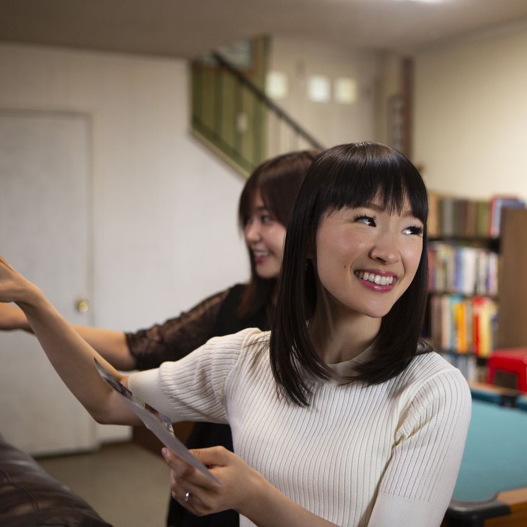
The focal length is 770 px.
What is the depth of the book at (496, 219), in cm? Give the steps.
Opposite edges: (524, 200), (489, 235)
Physical size ≈ 31.1 cm
Size in the image = √((524 - 489)² + (235 - 200)²) = 49 px
Distance = focal length × physical size / size in the image = 770 × 31.1 / 49 = 488.7 cm
